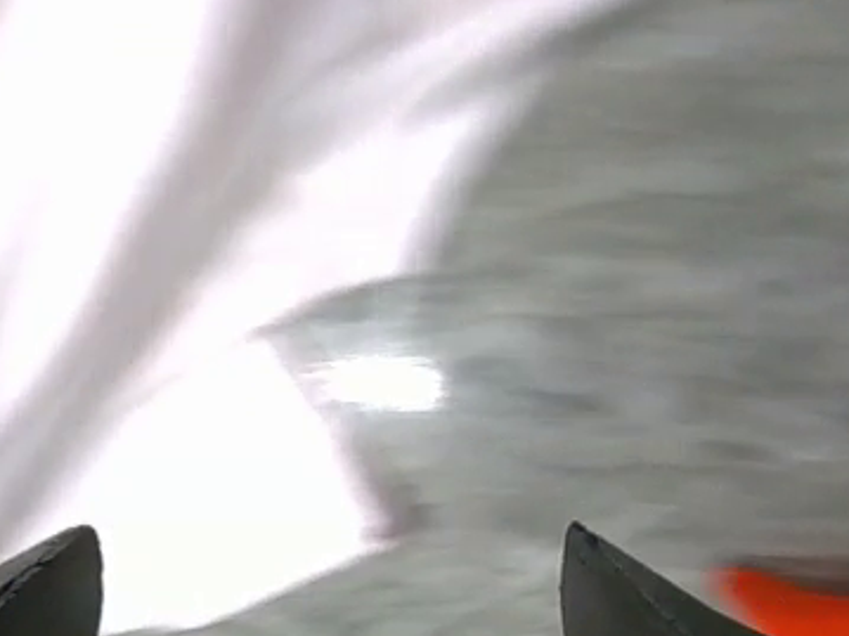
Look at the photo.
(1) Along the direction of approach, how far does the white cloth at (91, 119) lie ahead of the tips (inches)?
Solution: About 4.3 in.
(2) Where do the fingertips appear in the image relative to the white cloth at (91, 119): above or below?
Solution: Below.
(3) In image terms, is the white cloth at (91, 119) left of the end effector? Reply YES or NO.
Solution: YES.
